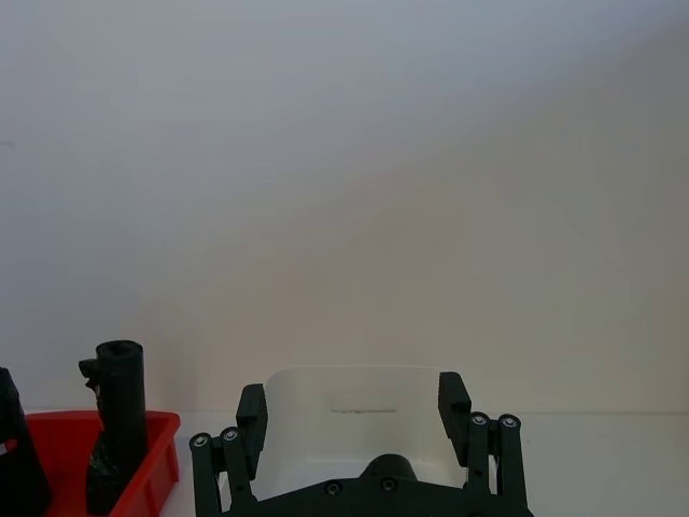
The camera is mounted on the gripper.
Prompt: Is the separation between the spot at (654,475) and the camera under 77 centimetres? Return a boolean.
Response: True

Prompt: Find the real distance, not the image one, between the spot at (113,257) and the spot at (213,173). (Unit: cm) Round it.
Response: 16

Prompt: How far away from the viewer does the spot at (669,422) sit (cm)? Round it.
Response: 48

